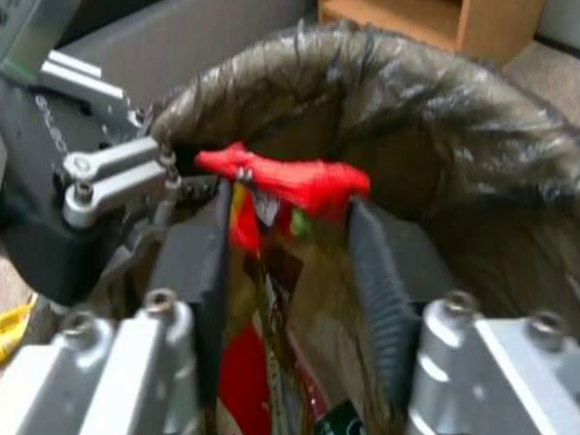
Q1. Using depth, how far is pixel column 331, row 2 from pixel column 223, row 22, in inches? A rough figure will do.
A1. ~11 in

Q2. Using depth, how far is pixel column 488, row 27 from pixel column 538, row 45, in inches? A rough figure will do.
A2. ~10 in

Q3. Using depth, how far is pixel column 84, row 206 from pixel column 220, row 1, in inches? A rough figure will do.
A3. ~33 in

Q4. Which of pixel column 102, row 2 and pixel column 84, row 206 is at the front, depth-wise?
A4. pixel column 84, row 206

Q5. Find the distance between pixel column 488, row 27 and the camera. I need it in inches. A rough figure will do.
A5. ~31 in

